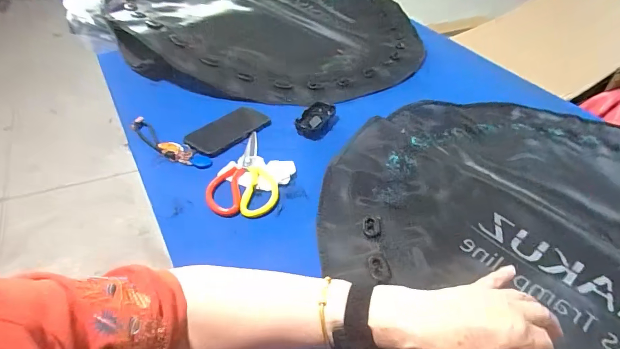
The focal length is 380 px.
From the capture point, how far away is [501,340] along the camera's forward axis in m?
0.30

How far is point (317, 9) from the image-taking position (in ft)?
4.04

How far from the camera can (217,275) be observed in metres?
0.37

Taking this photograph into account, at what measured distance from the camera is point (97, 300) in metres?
0.28

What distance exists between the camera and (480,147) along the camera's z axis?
759 millimetres

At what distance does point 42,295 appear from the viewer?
10.37 inches

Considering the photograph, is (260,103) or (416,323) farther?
(260,103)

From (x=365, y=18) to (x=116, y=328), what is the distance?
1.21 metres

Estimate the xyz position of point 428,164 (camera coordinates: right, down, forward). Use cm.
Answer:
(21.8, -1.9, 68.4)

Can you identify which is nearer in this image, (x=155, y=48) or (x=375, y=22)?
(x=155, y=48)

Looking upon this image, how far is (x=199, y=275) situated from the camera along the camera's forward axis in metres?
0.37

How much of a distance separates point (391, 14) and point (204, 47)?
68.7cm

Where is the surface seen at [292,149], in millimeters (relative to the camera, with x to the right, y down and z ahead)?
(-33, -47, 716)

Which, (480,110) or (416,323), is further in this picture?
(480,110)

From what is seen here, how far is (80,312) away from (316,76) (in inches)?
30.78

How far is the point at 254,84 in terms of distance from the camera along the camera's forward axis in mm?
898

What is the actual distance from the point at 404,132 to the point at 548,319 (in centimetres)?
46.3

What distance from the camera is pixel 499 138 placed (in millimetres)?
793

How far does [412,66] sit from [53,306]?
96.7 centimetres

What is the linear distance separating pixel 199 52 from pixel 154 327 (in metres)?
0.72

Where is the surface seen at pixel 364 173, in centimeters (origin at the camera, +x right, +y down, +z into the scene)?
(9.7, -0.1, 65.8)

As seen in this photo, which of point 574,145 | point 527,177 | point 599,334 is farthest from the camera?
point 574,145

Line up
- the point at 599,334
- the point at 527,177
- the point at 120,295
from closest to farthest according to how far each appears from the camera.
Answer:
the point at 120,295, the point at 599,334, the point at 527,177
